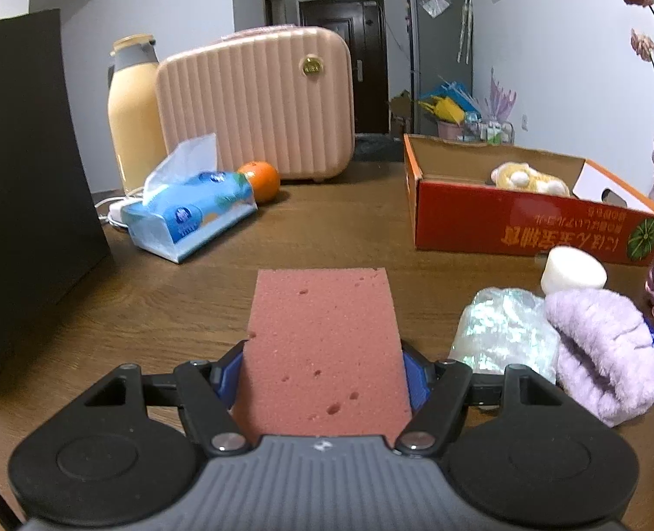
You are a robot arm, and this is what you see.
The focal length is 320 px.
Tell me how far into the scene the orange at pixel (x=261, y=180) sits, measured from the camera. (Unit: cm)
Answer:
41.1 centimetres or so.
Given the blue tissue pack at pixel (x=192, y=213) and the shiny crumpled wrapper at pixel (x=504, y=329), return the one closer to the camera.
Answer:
The shiny crumpled wrapper sits closer.
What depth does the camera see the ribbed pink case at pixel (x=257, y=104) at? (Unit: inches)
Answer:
Around 16.5 inches.
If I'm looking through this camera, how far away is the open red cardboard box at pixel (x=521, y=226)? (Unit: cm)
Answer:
The open red cardboard box at pixel (x=521, y=226) sits about 26.9 centimetres away.
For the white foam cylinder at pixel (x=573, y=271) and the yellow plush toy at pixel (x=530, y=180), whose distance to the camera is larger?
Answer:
The yellow plush toy, by depth.
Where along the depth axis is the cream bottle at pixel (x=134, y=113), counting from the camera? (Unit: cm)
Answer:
The cream bottle at pixel (x=134, y=113) sits about 44.9 centimetres away.
